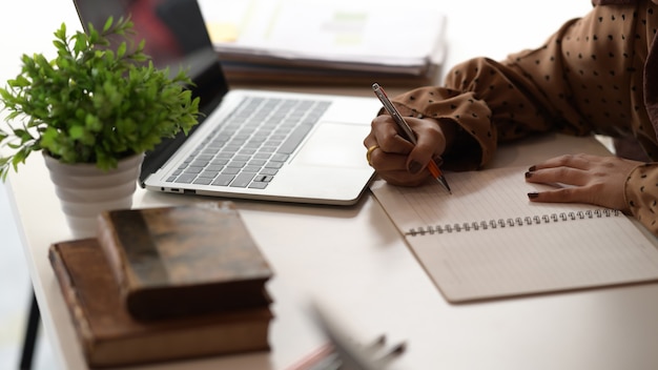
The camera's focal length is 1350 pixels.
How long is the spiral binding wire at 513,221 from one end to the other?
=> 0.2 meters
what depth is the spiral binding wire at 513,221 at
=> 1.5 meters
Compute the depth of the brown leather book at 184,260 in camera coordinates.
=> 1.2 meters
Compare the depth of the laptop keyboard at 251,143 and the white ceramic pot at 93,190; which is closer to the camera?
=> the white ceramic pot
